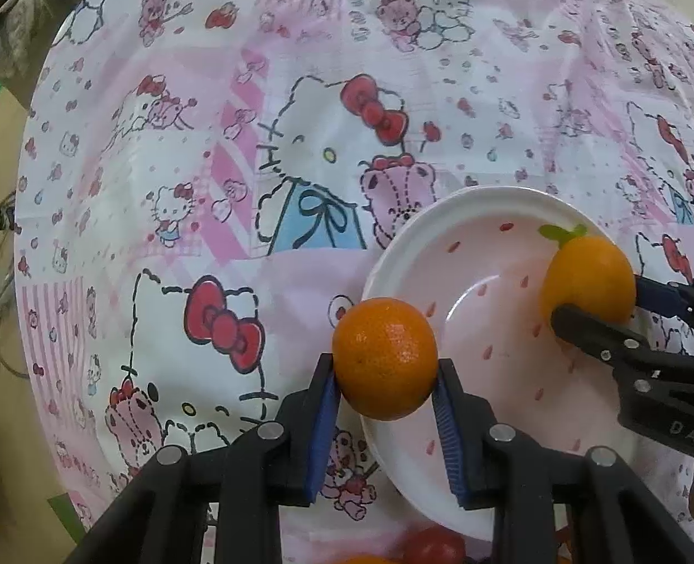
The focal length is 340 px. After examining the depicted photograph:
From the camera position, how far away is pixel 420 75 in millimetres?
212

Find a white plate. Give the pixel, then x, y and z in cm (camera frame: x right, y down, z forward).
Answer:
[411,235], at (3.2, -2.3, 16.8)

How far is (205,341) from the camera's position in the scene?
5.90 inches

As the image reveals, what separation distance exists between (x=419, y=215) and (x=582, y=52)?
0.900 ft

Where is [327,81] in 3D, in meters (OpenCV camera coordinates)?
(-0.016, -0.137, 0.207)

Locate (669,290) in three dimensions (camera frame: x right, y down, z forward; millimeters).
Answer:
(183, 5, 132)

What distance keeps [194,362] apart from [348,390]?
0.08m

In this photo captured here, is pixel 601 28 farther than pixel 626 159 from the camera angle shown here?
Yes

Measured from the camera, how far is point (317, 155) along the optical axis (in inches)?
7.31

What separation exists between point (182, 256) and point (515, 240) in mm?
186

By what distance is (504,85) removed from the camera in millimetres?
204

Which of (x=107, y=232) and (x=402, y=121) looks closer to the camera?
(x=107, y=232)

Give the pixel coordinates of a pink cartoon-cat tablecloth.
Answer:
(216,174)

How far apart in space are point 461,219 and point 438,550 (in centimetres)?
17.8

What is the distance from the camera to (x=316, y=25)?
8.94 inches

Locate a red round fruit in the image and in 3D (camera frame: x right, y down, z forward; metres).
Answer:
(433,556), at (0.039, 0.137, 0.127)

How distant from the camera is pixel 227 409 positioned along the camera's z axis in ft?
0.48

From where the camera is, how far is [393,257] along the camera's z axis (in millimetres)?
163

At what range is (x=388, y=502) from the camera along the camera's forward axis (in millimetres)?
147

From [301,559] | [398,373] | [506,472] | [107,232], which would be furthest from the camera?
[107,232]
